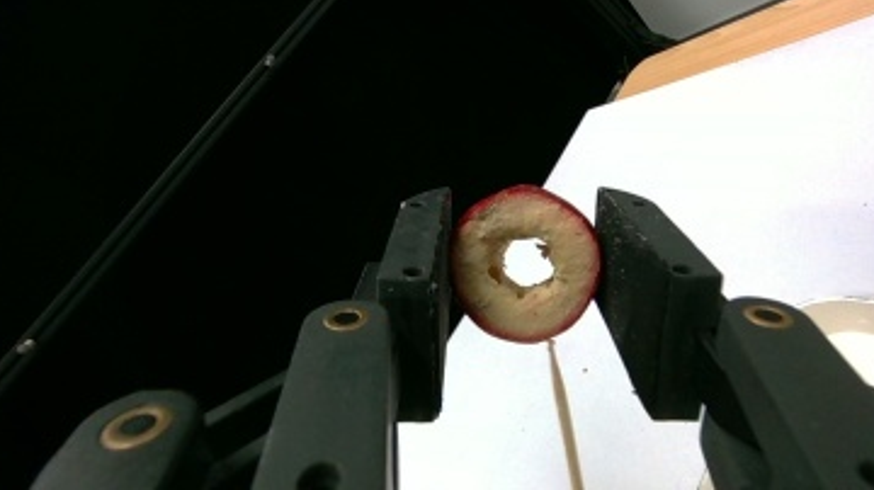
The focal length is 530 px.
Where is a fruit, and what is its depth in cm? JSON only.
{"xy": [523, 314], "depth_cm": 8.2}
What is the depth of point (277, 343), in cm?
108.0
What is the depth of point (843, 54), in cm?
34.4
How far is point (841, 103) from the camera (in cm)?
32.0
